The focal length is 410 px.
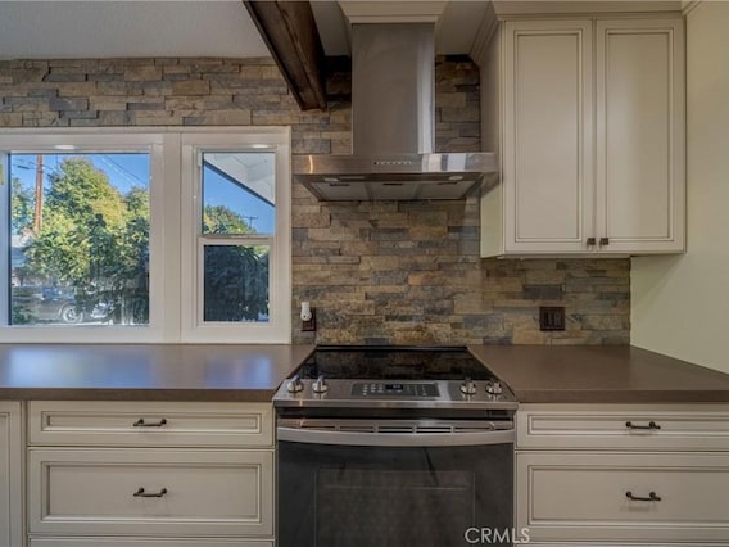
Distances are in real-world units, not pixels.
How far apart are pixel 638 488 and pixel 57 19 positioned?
9.18ft

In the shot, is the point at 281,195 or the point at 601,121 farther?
the point at 281,195

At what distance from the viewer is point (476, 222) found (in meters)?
1.97

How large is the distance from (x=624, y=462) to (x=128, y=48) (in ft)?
8.60

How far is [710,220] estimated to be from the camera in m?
1.44

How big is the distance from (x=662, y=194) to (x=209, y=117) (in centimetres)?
204

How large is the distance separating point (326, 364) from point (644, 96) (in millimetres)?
1662

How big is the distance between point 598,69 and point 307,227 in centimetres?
140

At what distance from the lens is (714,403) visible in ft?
3.99

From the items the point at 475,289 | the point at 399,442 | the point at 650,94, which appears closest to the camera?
the point at 399,442

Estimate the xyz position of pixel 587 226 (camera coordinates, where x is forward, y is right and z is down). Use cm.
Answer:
(159, 88, -19)

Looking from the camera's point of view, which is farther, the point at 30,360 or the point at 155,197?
the point at 155,197

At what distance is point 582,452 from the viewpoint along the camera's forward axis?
4.13 ft

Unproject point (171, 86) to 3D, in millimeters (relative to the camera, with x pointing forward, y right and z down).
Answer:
(2061, -945, -917)

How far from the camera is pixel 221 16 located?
1724 mm

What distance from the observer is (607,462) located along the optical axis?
1.25 metres

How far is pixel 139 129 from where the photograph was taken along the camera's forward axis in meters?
2.09

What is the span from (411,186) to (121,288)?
158 cm

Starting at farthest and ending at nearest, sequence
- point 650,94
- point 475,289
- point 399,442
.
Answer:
1. point 475,289
2. point 650,94
3. point 399,442

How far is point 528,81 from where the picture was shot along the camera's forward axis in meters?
1.60

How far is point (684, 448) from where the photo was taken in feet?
4.04

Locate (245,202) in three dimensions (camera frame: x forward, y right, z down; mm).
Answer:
(2117, -600, -362)

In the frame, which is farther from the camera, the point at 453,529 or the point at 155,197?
the point at 155,197
